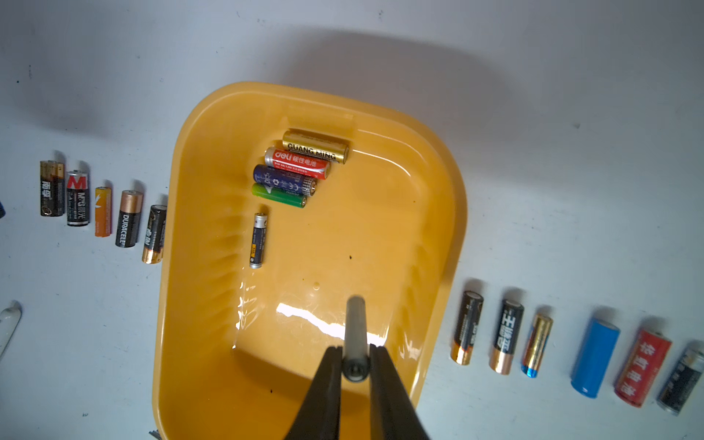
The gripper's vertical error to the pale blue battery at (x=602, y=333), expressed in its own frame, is 2 in down.
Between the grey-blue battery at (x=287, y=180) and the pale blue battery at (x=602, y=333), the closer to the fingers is the grey-blue battery.
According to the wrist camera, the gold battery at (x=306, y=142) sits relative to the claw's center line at 2 in up.
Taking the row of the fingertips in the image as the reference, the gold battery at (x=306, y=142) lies above it.
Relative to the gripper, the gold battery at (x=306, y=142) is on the left.
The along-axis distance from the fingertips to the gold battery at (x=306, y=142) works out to 5 in.
